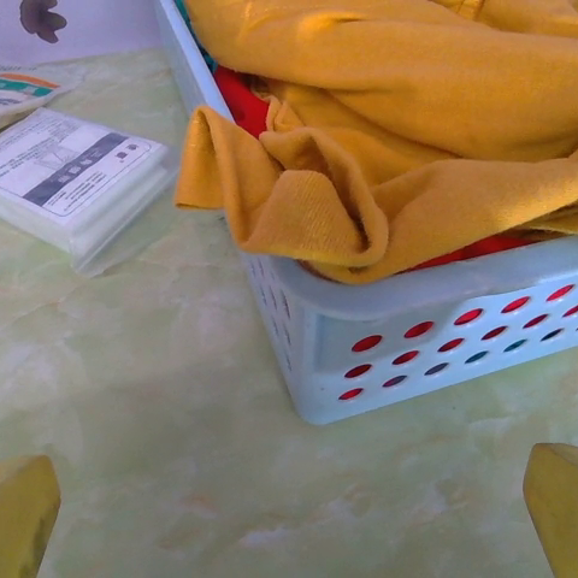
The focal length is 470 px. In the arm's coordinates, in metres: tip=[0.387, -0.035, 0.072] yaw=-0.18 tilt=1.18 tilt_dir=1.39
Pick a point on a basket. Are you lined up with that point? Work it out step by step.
Basket: at (423, 349)
Going straight down, the gripper lands at: (291, 552)
Error right in the image ≈ 0.039 m
Error up in the image ≈ 0.042 m
Image right, in the arm's axes = (cos(yaw), sin(yaw)) = (cos(-0.18), sin(-0.18)) = (0.984, -0.179)
Image up, in the arm's axes = (-sin(yaw), cos(yaw)) = (0.179, 0.984)
Move = error right × image right + error up × image up = 0.039 × (0.984, -0.179) + 0.042 × (0.179, 0.984) = (0.046, 0.034) m
Goal = tip + move = (0.387, -0.035) + (0.046, 0.034) = (0.433, -0.001) m
Length of the move = √(0.046² + 0.034²) = 0.057 m
Lined up (within 0.02 m)? 0.057 ≥ 0.02, so no
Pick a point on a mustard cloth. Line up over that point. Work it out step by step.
Mustard cloth: at (411, 133)
Going straight down, the gripper lands at: (291, 552)
Error right in the image ≈ 0.042 m
Error up in the image ≈ 0.103 m
Image right, in the arm's axes = (cos(yaw), sin(yaw)) = (cos(-0.18), sin(-0.18)) = (0.984, -0.179)
Image up, in the arm's axes = (-sin(yaw), cos(yaw)) = (0.179, 0.984)
Move = error right × image right + error up × image up = 0.042 × (0.984, -0.179) + 0.103 × (0.179, 0.984) = (0.060, 0.094) m
Goal = tip + move = (0.387, -0.035) + (0.060, 0.094) = (0.447, 0.059) m
Length of the move = √(0.060² + 0.094²) = 0.112 m
Lined up to begin with (within 0.02 m)? 0.112 ≥ 0.02, so no
